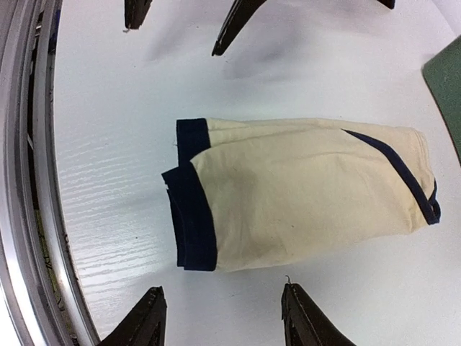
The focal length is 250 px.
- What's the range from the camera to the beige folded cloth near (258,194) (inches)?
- roughly 5.3 inches
